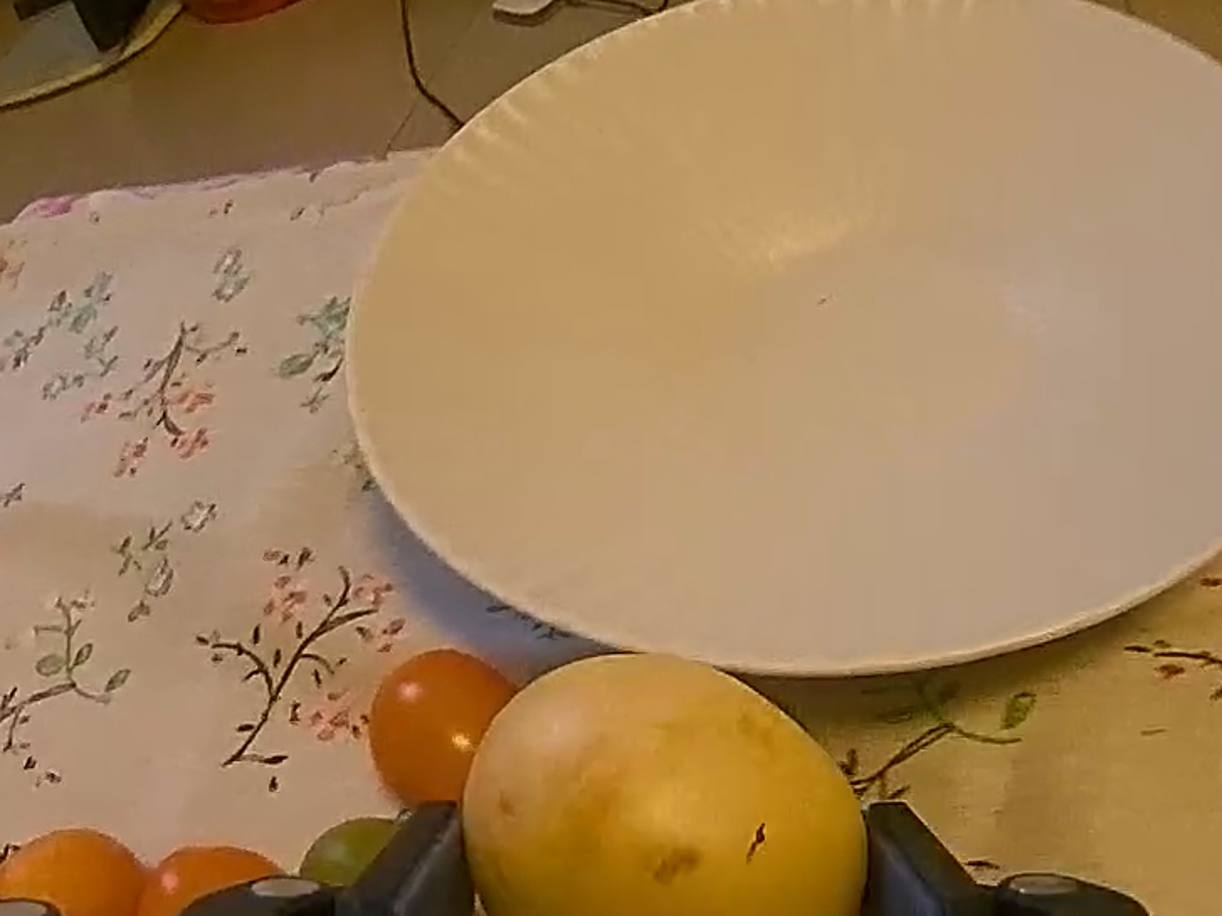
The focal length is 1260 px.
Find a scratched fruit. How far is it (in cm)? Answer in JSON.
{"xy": [668, 854], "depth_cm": 12.1}
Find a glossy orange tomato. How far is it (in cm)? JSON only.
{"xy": [424, 725], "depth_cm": 22.2}
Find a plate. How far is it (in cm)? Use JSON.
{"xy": [863, 323], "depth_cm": 28.0}
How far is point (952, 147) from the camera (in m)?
0.292
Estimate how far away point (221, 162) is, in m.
1.032
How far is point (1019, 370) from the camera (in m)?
0.258
